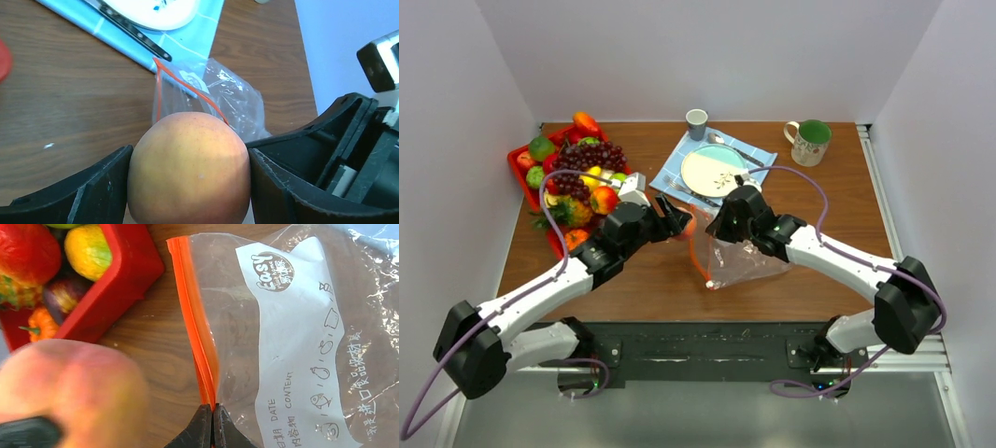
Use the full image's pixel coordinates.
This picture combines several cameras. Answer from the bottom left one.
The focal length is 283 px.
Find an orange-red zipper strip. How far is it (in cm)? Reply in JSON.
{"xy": [196, 322], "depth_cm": 14.3}
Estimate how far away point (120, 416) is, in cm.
13.0
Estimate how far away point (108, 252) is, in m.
0.29
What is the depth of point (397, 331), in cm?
20.8
